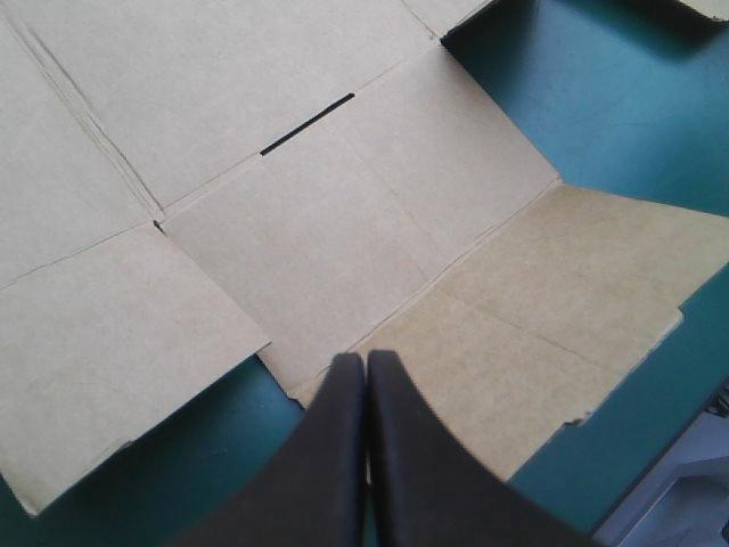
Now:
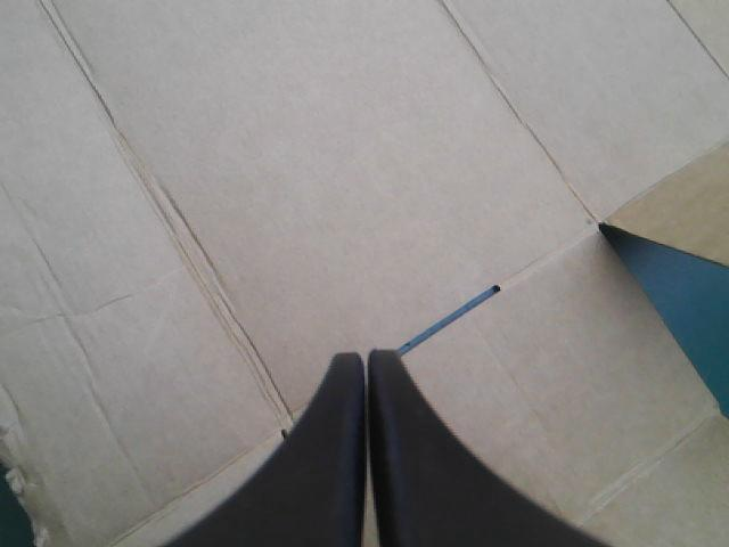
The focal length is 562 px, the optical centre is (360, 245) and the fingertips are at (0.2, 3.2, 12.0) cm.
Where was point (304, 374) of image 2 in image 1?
[173, 175]
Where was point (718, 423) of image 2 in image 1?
[561, 190]
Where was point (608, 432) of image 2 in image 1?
[461, 204]
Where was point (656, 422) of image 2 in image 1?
[505, 193]
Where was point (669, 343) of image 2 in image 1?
[511, 130]
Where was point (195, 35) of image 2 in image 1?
out of view
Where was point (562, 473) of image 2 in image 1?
[421, 239]
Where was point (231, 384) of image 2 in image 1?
[102, 186]
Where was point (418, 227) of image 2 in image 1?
[276, 51]
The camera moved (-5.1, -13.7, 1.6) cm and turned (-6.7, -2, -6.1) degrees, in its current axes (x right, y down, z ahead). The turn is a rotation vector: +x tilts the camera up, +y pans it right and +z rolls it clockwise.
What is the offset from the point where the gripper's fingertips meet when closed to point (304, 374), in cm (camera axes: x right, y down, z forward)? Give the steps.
In image 1: (173, 175)
Lens distortion: small
With the camera's turn undone = (173, 175) rotated by (6.7, 2, 6.1) degrees = (202, 89)
Shift in y = 89 - 374 = -285 px
Pixels from centre = 89 - 245 = -156 px
Depth = (focal length * move down - pixels from centre * move ahead) / shift = (562 * (-13.7) - (-156) * 1.6) / (-285) = (-7699.4 - (-249.6)) / (-285) = -7449.8 / (-285) = 26.1 cm
Right of the camera = (x - centre x) * depth / focal length = (304 - 360) * 26.1 / 562 = -2.6 cm
Down from the camera = (y - centre y) * depth / focal length = (374 - 245) * 26.1 / 562 = 6.0 cm
From the fingertips = (right, down, depth) - fingertips = (-2.6, 6.0, 26.1) - (0.2, 3.2, 12.0) = (-2.8, 2.8, 14.1) cm
Would the fingertips close on that exact spot? no
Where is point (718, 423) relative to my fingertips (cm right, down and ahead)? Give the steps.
In image 1: (561, 190)
Lens distortion: small
With the camera's turn undone = (561, 190) rotated by (6.7, 2, 6.1) degrees = (595, 145)
Shift in y = 145 - 423 = -278 px
Pixels from centre = 145 - 245 = -100 px
Depth = (focal length * move down - pixels from centre * move ahead) / shift = (562 * (-13.7) - (-100) * 1.6) / (-278) = (-7699.4 - (-160)) / (-278) = -7539.4 / (-278) = 27.1 cm
Right of the camera ~ 17.0 cm
Down from the camera ~ 8.5 cm
From the fingertips = (right, down, depth) - fingertips = (17.0, 8.5, 27.1) - (0.2, 3.2, 12.0) = (16.8, 5.3, 15.1) cm
Would the fingertips close on that exact spot? no
